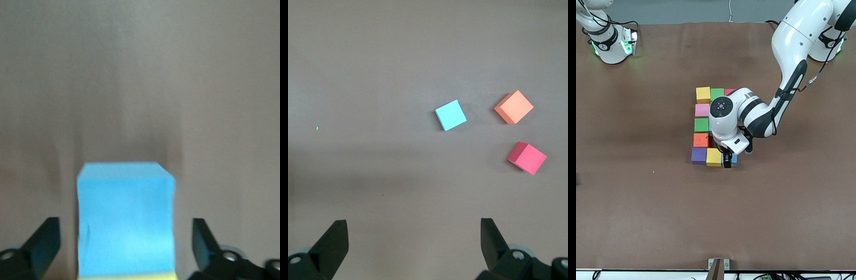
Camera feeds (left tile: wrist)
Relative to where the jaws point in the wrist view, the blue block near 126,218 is two centimetres up.
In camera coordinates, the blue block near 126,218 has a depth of thirteen centimetres.
